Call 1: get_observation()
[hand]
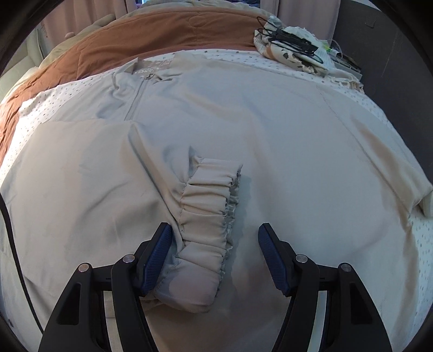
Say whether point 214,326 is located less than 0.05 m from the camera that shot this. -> No.
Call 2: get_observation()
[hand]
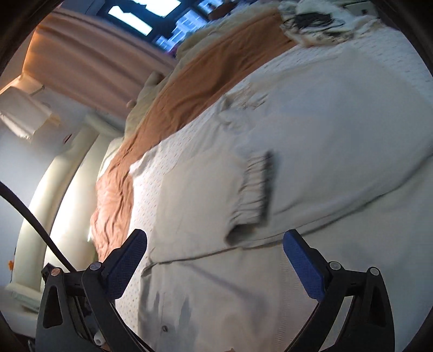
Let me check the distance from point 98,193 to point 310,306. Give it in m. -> 1.367 m.
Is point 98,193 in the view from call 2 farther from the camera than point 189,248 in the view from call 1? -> Yes.
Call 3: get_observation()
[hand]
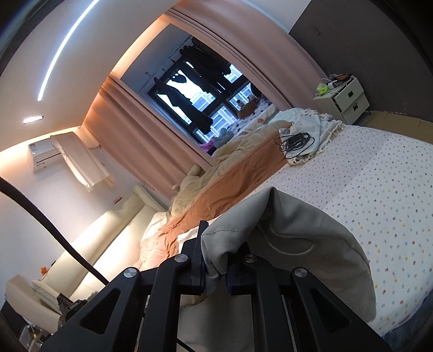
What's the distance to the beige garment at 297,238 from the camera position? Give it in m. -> 0.097 m.
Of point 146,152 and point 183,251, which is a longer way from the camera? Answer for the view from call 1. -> Point 146,152.
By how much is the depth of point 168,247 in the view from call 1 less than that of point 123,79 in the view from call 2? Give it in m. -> 1.115 m.
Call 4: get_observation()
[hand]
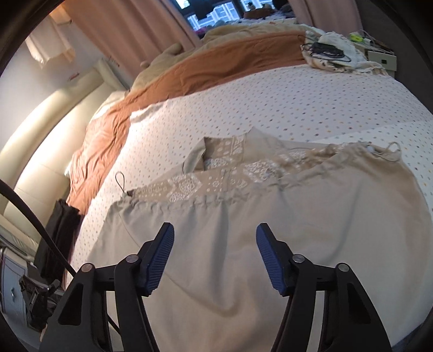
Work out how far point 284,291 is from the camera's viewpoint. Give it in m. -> 0.064 m.
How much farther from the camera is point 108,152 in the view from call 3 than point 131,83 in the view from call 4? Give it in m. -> 0.620 m.
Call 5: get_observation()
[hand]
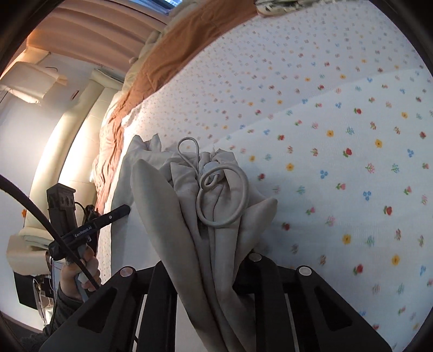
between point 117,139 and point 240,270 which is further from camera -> Point 117,139.
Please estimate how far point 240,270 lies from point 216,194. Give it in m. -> 0.042 m.
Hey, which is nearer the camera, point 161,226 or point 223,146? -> Point 161,226.
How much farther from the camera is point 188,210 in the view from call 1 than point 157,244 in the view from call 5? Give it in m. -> 0.033 m.
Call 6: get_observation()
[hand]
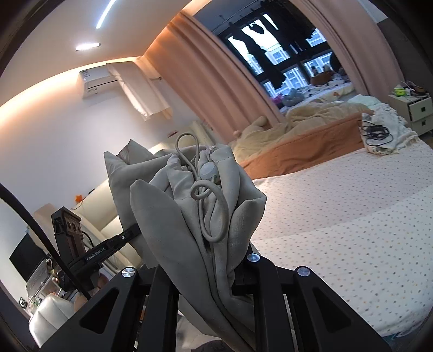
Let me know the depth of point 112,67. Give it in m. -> 1.325 m.
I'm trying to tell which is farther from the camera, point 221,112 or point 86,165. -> Point 221,112.
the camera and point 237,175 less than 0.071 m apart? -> No.
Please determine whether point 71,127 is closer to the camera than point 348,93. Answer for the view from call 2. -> No.
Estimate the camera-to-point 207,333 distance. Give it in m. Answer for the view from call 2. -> 0.195 m.
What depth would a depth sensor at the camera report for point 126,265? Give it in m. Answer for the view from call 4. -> 0.070 m.
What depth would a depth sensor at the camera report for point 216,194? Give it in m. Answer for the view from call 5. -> 0.091 m.
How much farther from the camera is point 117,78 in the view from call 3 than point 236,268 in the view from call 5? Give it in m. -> 1.568 m.
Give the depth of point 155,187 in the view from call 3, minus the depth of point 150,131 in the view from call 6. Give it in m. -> 0.350 m.
